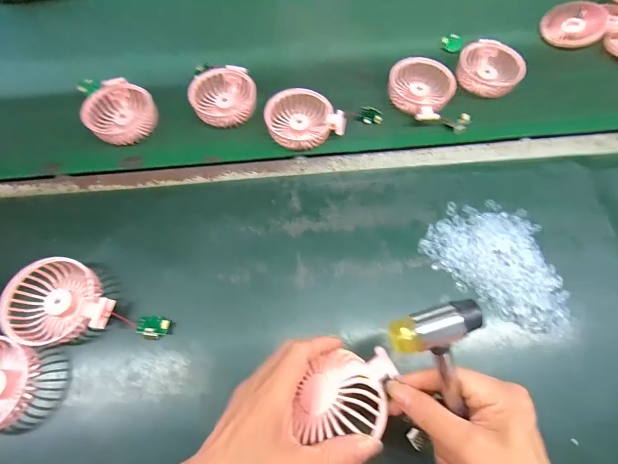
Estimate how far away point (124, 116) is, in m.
0.447
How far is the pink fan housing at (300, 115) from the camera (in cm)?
45.8
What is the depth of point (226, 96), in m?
0.466
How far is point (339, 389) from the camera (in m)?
0.247
